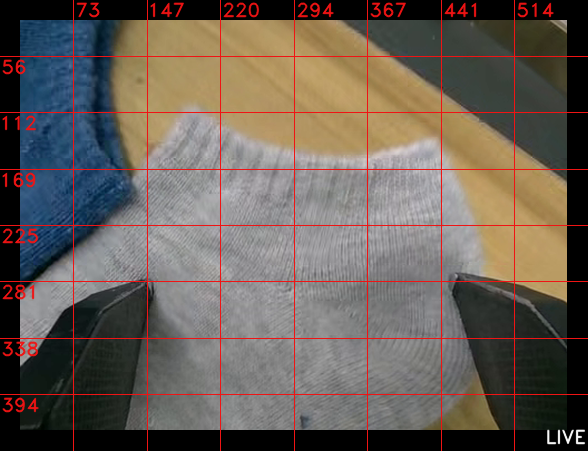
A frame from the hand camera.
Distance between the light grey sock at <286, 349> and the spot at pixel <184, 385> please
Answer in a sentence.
My estimate is 0.025m.
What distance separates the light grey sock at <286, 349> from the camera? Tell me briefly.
0.100m or so.
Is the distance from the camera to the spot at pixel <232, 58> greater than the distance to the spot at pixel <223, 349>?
Yep
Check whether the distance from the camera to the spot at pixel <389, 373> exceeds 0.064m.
Yep
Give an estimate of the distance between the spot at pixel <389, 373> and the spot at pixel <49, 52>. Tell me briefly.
Approximately 0.123m.
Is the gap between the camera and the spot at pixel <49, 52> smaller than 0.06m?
Nope
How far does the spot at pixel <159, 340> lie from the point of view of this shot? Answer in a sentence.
It's 0.099m away.
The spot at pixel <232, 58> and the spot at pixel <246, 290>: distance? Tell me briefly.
Around 0.080m.
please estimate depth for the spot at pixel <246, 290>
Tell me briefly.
Maybe 0.104m.
